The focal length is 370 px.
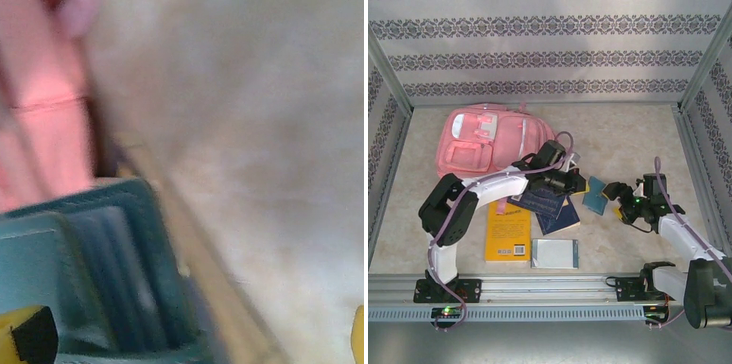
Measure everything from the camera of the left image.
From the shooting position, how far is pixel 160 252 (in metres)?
0.096

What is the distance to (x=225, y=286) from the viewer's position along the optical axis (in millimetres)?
208

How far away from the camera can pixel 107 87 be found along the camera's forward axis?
11.07 inches

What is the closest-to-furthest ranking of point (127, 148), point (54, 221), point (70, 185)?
point (54, 221)
point (127, 148)
point (70, 185)

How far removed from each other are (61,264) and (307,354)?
0.141 m

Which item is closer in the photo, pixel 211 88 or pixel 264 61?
pixel 264 61

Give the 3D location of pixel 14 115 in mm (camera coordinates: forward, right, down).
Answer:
(262, -115, -46)

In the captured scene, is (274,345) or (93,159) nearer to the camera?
(274,345)

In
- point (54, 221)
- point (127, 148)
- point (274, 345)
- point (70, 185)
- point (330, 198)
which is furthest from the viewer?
point (70, 185)

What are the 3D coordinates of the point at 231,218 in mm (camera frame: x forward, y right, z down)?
(200, 27, 20)

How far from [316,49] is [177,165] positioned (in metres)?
0.117

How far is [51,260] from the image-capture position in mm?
94

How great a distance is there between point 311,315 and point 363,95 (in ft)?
0.336

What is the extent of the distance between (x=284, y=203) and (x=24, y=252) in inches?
4.34

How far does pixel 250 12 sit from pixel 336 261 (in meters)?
0.109

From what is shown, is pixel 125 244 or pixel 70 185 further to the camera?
pixel 70 185

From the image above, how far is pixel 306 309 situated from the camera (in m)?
0.171

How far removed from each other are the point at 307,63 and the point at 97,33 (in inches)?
7.25

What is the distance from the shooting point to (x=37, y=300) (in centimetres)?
10.0

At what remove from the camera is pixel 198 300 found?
204 millimetres

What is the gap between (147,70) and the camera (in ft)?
0.759

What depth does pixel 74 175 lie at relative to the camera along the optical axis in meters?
0.302

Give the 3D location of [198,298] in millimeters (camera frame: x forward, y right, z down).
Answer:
(204, 9, 64)
